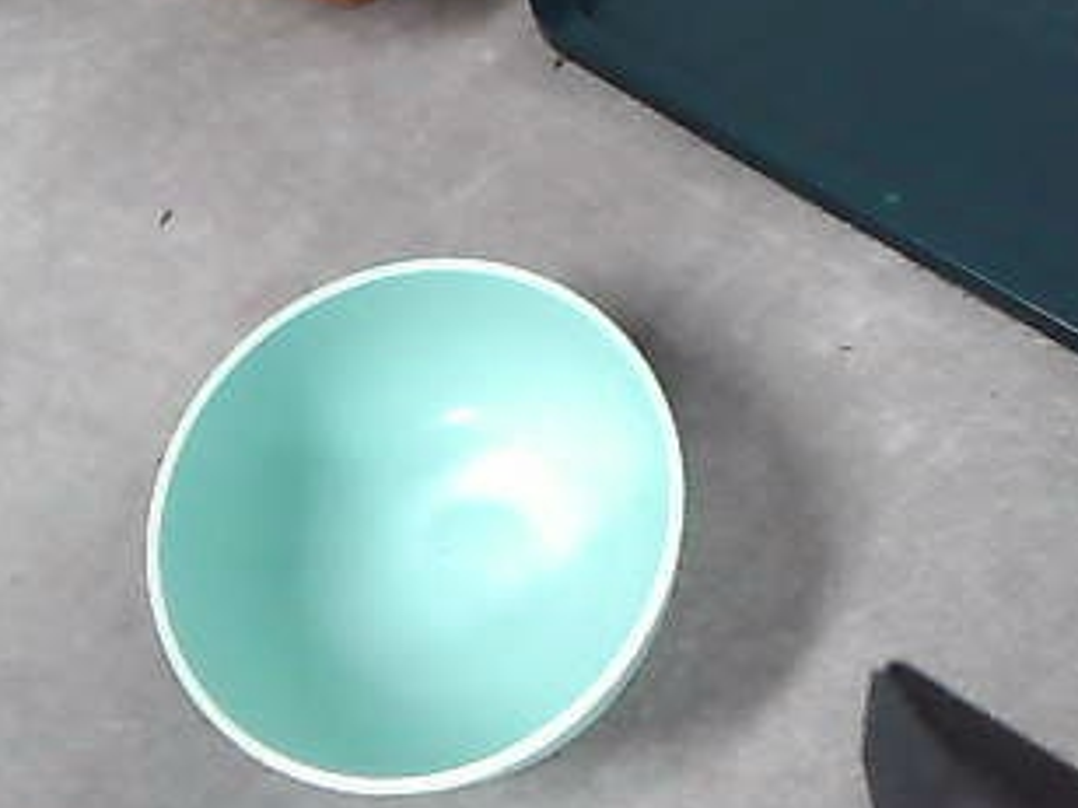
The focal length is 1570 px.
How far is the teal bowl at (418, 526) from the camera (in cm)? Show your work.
True span ≈ 12.2 cm
Edges: (148, 528), (680, 528)
Apparent span = 680 - 148 = 532 px
Distance = focal length · true span / apparent span = 1570 · 12.2 / 532 = 36.0 cm
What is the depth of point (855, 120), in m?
0.403
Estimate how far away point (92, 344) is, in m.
0.453
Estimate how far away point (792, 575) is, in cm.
36.3
